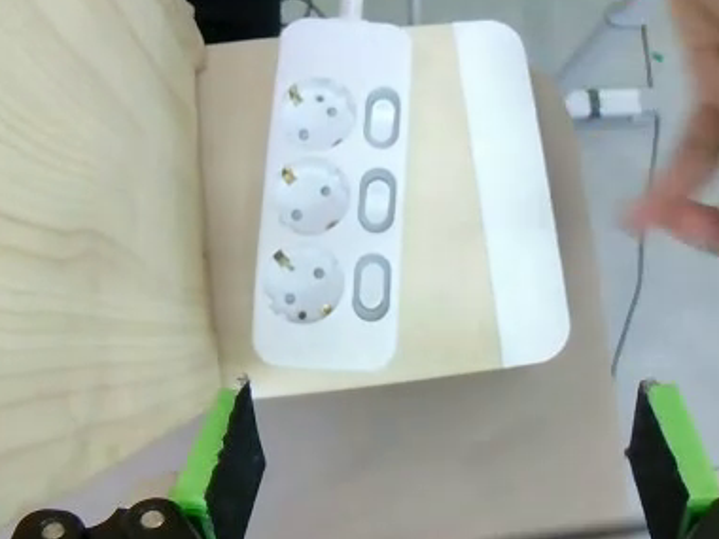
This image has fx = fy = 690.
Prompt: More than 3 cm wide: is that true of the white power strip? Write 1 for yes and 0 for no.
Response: 1

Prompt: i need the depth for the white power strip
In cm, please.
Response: roughly 31.4 cm

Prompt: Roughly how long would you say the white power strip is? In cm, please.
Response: roughly 17.5 cm

